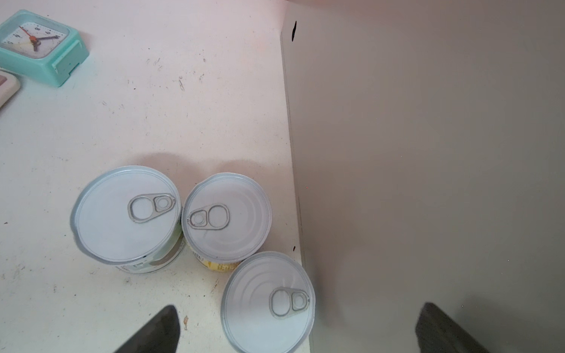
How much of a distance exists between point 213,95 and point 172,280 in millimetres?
215

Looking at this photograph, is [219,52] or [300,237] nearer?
[300,237]

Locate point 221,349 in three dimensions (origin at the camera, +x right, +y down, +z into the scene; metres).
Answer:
(-0.054, 0.147, 0.233)

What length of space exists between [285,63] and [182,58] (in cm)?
14.3

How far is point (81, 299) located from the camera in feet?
0.748

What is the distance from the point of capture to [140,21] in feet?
1.197

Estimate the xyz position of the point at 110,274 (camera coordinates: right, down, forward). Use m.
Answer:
(-0.155, 0.083, 0.240)

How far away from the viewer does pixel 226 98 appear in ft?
1.128

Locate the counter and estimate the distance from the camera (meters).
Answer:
[235,98], 0.347 meters

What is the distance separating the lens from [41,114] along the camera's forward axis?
28.3cm

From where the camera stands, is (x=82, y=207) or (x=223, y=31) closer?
(x=82, y=207)

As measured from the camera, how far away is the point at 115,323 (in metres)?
0.225

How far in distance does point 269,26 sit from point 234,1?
7.0 cm

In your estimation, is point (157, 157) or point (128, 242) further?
point (157, 157)

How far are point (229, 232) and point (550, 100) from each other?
0.665ft

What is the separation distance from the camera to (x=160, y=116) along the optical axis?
31.2 cm

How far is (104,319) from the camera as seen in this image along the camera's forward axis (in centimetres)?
22.5

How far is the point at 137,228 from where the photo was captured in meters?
0.203
